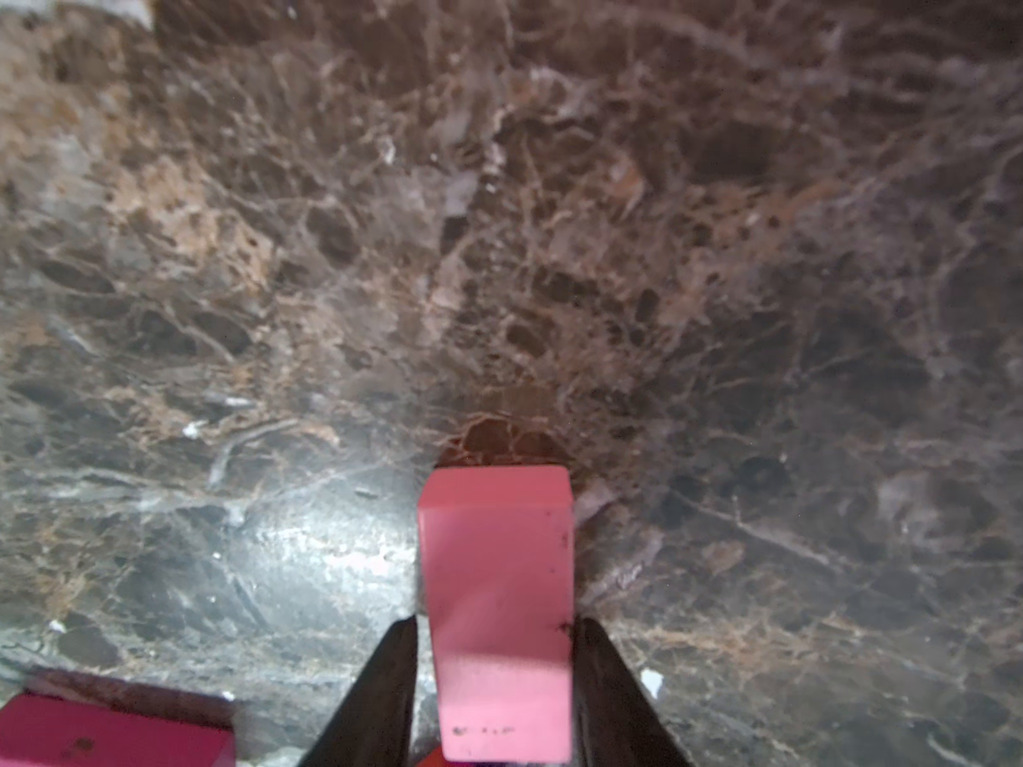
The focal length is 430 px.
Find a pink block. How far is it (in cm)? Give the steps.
Pixel: (497, 512)
Endpoints: (428, 614), (573, 614)
Apparent size = 573 − 428 = 145 px
True size ≈ 2.8 cm
Depth = focal length × true size ÷ apparent size = 430 × 2.8 ÷ 145 = 8.3 cm
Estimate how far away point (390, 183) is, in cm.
7.6
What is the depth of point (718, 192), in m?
0.07
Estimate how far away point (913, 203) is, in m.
0.07
